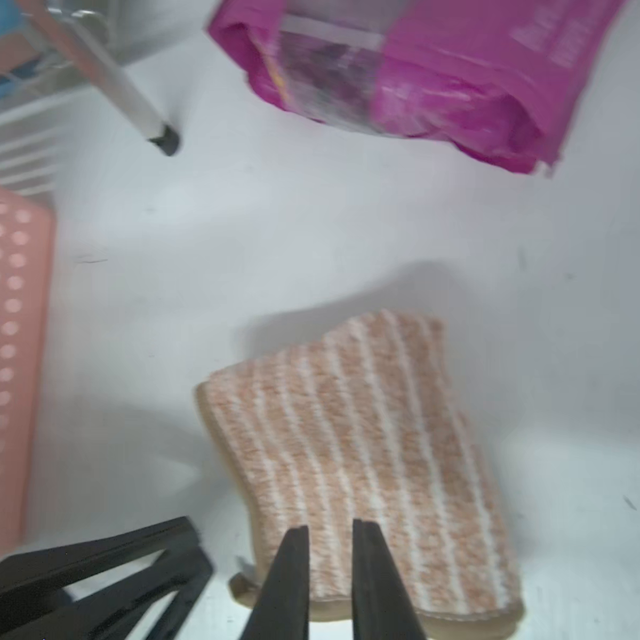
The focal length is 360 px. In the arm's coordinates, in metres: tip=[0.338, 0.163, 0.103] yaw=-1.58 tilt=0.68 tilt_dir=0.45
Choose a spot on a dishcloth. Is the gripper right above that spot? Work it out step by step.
Dishcloth: pixel (365, 444)
Where the gripper would land: (359, 477)
Gap right in the image ≈ 0.003 m
Gap up in the image ≈ 0.014 m
Image right, in the arm's axes = (cos(yaw), sin(yaw)) = (cos(-1.58), sin(-1.58)) = (-0.009, -1.000)
Image up, in the arm's axes = (-sin(yaw), cos(yaw)) = (1.000, -0.009)
Move = gap right · image right + gap up · image up = 0.003 · (-0.009, -1.000) + 0.014 · (1.000, -0.009) = (0.014, -0.003) m
Target = tip + move = (0.338, 0.163) + (0.014, -0.003) = (0.352, 0.160) m
Length of the move = √(0.014² + (-0.003)²) = 0.014 m
Lined up (within 0.02 m)? 0.014 < 0.02, so yes
